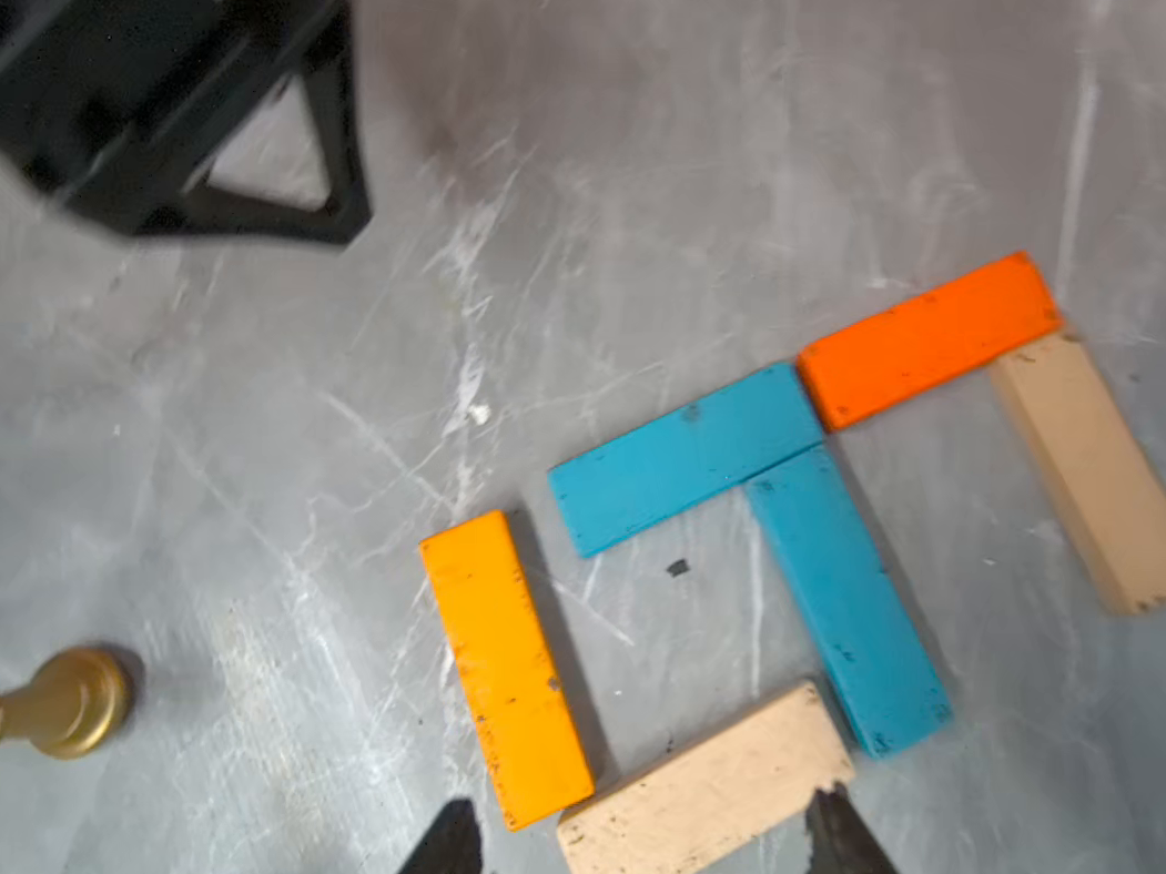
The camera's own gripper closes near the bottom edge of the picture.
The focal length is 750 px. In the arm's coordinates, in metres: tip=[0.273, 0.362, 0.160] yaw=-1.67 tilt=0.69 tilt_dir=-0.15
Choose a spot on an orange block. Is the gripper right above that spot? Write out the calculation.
Orange block: at (933, 338)
Where the gripper would land: (632, 692)
Offset right in the picture ≈ 0.103 m
Offset up in the picture ≈ 0.111 m
Picture right, in the arm's axes = (cos(yaw), sin(yaw)) = (cos(-1.67), sin(-1.67)) = (-0.099, -0.995)
Picture up, in the arm's axes = (-sin(yaw), cos(yaw)) = (0.995, -0.099)
Move = offset right * picture right + offset up * picture up = 0.103 * (-0.099, -0.995) + 0.111 * (0.995, -0.099) = (0.100, -0.113) m
Target = tip + move = (0.273, 0.362) + (0.100, -0.113) = (0.373, 0.249) m
Length of the move = sqrt(0.100^2 + (-0.113)^2) = 0.151 m
Lined up (within 0.02 m)? 0.151 >= 0.02, so no
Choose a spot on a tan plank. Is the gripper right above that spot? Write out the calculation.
Tan plank: at (719, 792)
Where the gripper would land: (632, 692)
Offset right in the picture ≈ 0.027 m
Offset up in the picture ≈ -0.025 m
Picture right, in the arm's axes = (cos(yaw), sin(yaw)) = (cos(-1.67), sin(-1.67)) = (-0.099, -0.995)
Picture up, in the arm's axes = (-sin(yaw), cos(yaw)) = (0.995, -0.099)
Move = offset right * picture right + offset up * picture up = 0.027 * (-0.099, -0.995) + (-0.025) * (0.995, -0.099) = (-0.028, -0.024) m
Target = tip + move = (0.273, 0.362) + (-0.028, -0.024) = (0.245, 0.338) m
Length of the move = sqrt((-0.028)^2 + (-0.024)^2) = 0.037 m
Lined up (within 0.02 m)? 0.037 >= 0.02, so no
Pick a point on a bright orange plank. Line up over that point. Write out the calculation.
Bright orange plank: at (475, 570)
Where the gripper would land: (632, 692)
Offset right in the picture ≈ -0.051 m
Offset up in the picture ≈ 0.036 m
Picture right, in the arm's axes = (cos(yaw), sin(yaw)) = (cos(-1.67), sin(-1.67)) = (-0.099, -0.995)
Picture up, in the arm's axes = (-sin(yaw), cos(yaw)) = (0.995, -0.099)
Move = offset right * picture right + offset up * picture up = -0.051 * (-0.099, -0.995) + 0.036 * (0.995, -0.099) = (0.041, 0.047) m
Target = tip + move = (0.273, 0.362) + (0.041, 0.047) = (0.314, 0.409) m
Length of the move = sqrt(0.041^2 + 0.047^2) = 0.062 m
Lined up already (within 0.02 m)? 0.062 >= 0.02, so no
